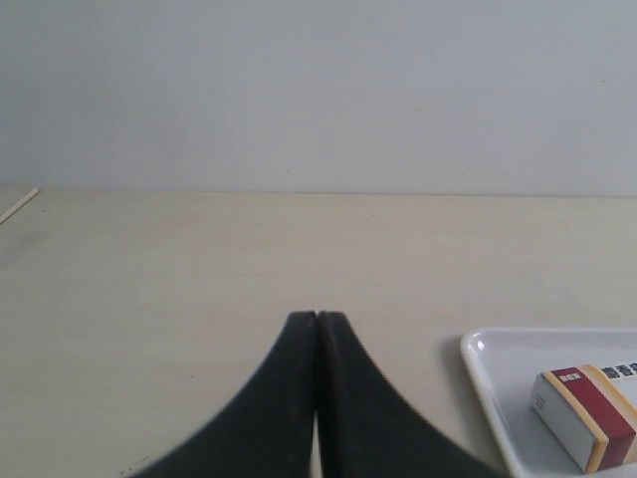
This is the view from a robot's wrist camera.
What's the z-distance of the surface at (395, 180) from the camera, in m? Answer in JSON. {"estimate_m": 0.679}
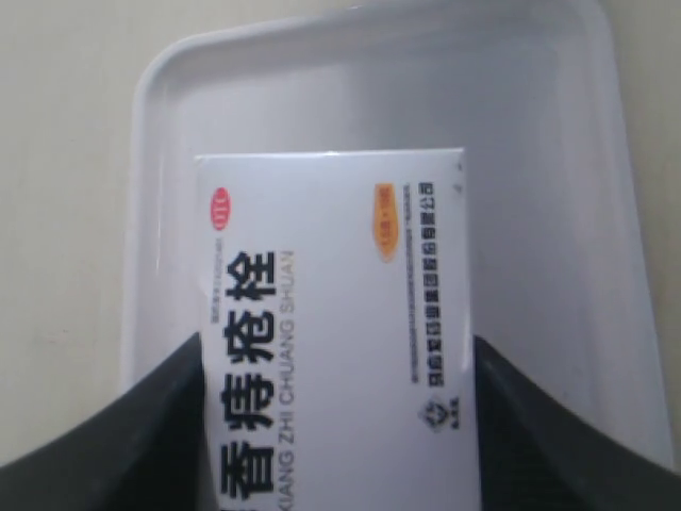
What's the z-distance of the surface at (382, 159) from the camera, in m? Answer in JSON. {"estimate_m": 0.100}
